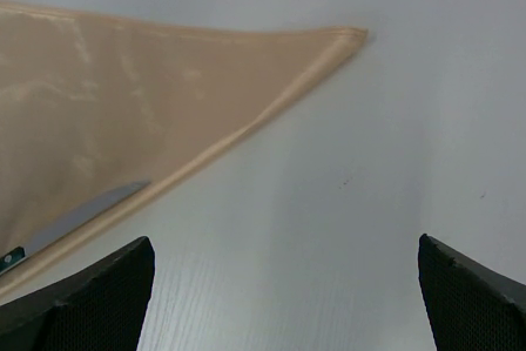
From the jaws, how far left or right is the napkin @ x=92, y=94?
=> left by 17.5 cm
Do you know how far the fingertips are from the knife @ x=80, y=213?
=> 29.4 cm
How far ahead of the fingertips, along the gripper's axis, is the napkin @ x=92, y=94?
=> 24.6 cm
